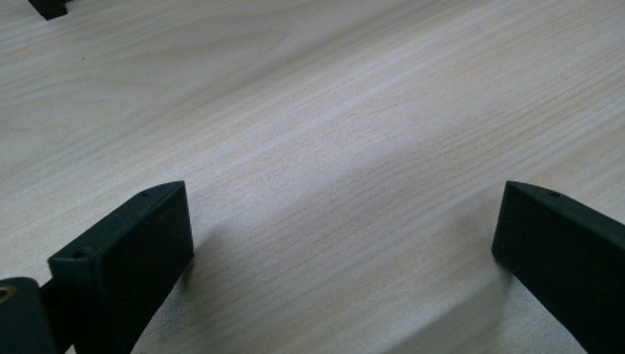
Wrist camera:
- Nearer to camera: the surface at <370, 114>, or the surface at <350, 288>? Answer in a sentence.
- Of the surface at <350, 288> and the surface at <370, 114>, the one nearer the lens is the surface at <350, 288>.
- Say which is more distant from the camera: the surface at <609, 36> or the surface at <434, 201>. Answer in a sentence.
- Depth comparison of the surface at <609, 36> and the surface at <434, 201>: the farther is the surface at <609, 36>.
- Distance of the surface at <370, 114> relative to the surface at <420, 25>? Roughly is fine. Answer in a sentence.
- The distance separating the surface at <420, 25> and the surface at <370, 114> is roughly 7cm.
- Can you tell me which is farther away, the surface at <420, 25> or the surface at <516, 174>? Answer in a sentence.
- Between the surface at <420, 25> and the surface at <516, 174>, the greater distance from the camera belongs to the surface at <420, 25>.
- Range to the surface at <30, 211>? Roughly is fine. Answer in a sentence.
- The distance between the lens and the surface at <30, 211> is 13cm.
- distance the surface at <516, 174> and the surface at <609, 36>
Roughly is fine. Tell me briefly.
- Straight-line distance, the surface at <516, 174> to the surface at <609, 36>: 11cm.
